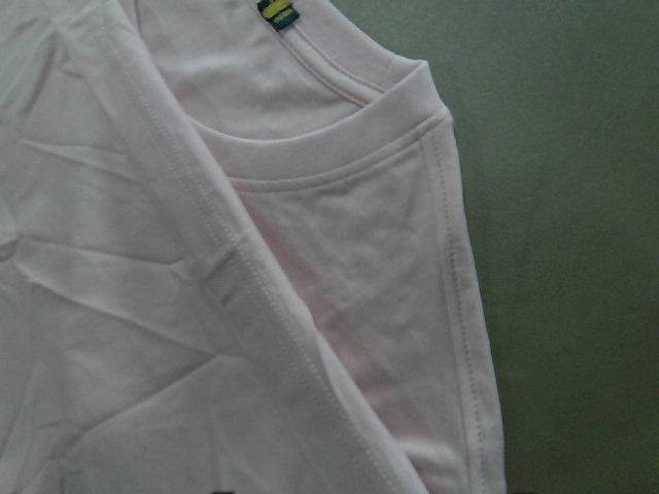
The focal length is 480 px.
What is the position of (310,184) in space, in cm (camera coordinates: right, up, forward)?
(-0.8, 2.3, 18.0)

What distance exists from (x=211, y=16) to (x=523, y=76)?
0.127 meters

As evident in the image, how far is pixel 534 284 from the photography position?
0.160m

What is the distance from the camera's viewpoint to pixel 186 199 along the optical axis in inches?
7.49

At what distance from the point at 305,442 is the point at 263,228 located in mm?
80

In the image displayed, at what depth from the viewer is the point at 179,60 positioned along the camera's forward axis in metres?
0.200

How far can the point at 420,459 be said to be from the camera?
0.163m

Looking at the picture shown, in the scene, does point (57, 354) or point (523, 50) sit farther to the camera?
point (57, 354)

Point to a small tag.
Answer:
(277,13)

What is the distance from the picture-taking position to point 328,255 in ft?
0.579

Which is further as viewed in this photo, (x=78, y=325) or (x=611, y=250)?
(x=78, y=325)

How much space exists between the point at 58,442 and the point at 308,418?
0.351ft

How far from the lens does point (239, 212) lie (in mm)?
185

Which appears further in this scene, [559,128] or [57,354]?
[57,354]

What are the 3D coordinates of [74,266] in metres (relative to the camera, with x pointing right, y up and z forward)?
(-0.108, -0.009, 0.200)

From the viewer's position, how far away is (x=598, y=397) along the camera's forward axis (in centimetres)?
15.2

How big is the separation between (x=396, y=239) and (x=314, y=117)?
57 millimetres

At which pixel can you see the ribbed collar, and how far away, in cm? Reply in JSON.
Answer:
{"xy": [331, 150], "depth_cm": 17.9}

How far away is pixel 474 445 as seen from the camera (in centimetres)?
15.9
